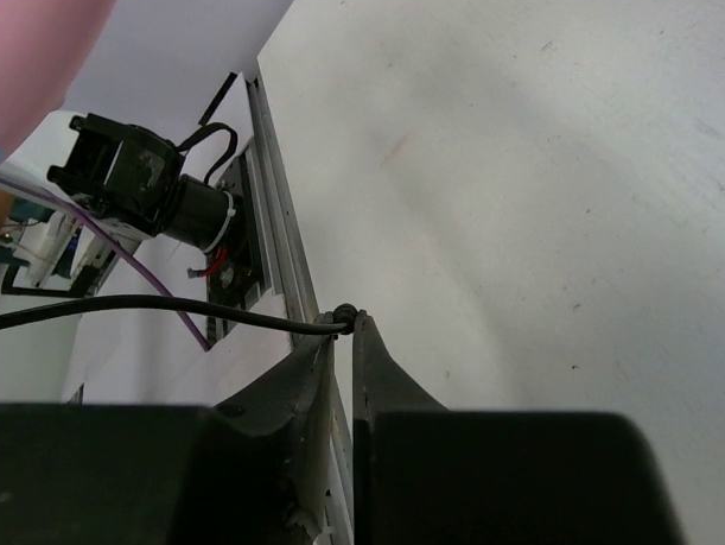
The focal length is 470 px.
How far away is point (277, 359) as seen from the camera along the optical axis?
330 mm

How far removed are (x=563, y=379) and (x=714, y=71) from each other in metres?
0.129

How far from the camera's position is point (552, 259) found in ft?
0.644

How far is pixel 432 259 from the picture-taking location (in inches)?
9.85

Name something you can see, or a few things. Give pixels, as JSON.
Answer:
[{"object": "thin black cable", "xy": [165, 306]}]

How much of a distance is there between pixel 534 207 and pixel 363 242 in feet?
0.393

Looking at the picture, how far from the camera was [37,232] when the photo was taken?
3.952 feet

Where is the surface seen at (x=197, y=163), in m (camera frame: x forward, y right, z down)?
(0.661, -0.234, -0.155)

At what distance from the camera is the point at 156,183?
1.299ft

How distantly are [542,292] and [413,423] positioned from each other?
0.177 metres

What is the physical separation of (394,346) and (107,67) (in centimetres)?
61.2

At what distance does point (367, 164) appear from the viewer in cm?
33.2

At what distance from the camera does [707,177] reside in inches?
6.36

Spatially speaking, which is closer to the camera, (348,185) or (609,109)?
(609,109)

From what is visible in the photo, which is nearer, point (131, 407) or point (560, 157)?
point (131, 407)

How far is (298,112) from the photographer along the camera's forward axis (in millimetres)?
461

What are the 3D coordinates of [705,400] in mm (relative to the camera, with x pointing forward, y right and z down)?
(140, 106, 39)

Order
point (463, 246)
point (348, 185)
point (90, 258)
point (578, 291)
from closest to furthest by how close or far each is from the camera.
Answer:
point (578, 291) → point (463, 246) → point (348, 185) → point (90, 258)
